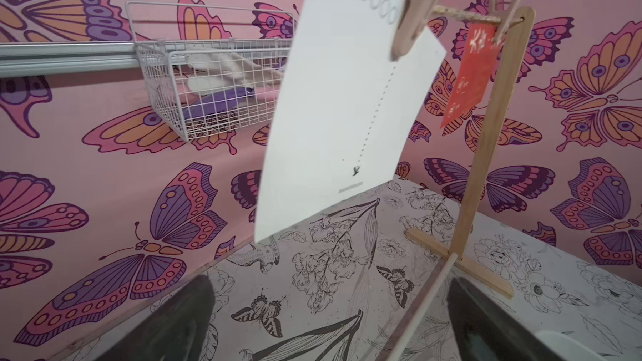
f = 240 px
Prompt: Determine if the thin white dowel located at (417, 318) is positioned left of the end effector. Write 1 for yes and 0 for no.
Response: 0

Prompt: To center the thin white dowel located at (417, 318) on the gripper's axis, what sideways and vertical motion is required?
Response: 14.7 centimetres right, then 33.2 centimetres down

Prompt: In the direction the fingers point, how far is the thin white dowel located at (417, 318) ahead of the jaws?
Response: 18.6 centimetres

